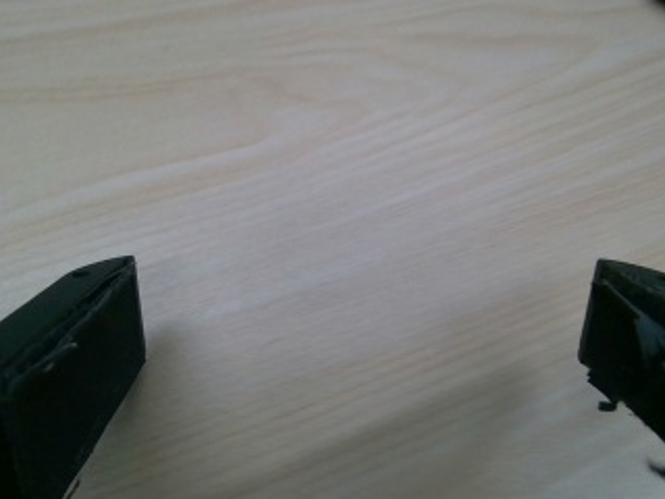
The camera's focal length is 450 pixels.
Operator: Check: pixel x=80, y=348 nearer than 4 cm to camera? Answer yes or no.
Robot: no
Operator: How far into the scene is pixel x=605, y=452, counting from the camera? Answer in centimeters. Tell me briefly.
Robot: The estimated depth of pixel x=605, y=452 from the camera is 10.5 cm.
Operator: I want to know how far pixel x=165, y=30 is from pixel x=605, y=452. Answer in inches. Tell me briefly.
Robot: The distance from pixel x=165, y=30 to pixel x=605, y=452 is 6.8 in.
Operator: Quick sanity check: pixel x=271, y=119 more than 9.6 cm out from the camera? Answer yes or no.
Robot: yes
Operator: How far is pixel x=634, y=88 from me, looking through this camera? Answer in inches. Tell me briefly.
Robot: The distance from the camera to pixel x=634, y=88 is 6.2 in.
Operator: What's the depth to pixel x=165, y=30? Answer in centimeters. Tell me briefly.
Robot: From the viewpoint of this photo, pixel x=165, y=30 is 14.7 cm away.
